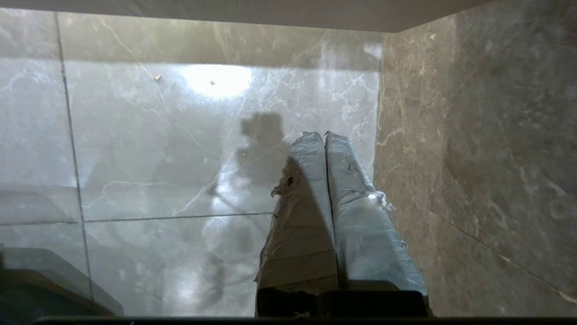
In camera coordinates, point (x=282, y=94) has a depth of 58 centimetres.
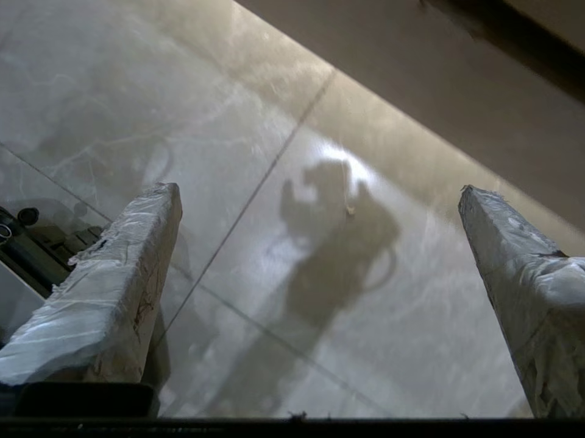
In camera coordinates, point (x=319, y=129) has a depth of 63 centimetres.
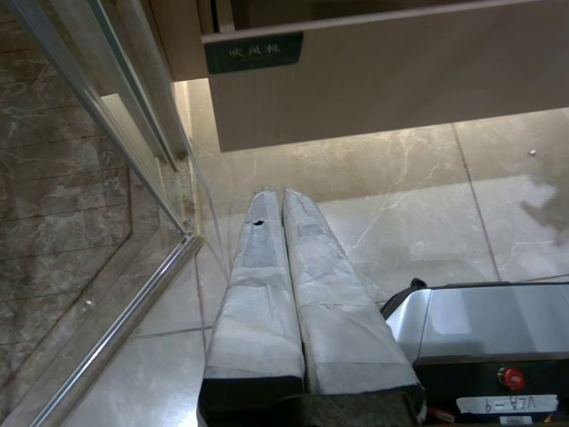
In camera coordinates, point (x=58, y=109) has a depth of 83 centimetres.
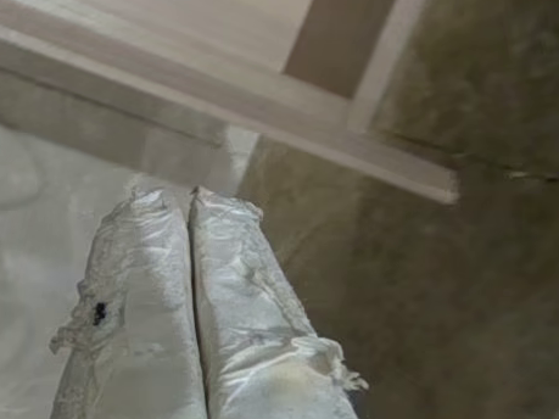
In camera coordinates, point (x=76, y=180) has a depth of 85 centimetres.
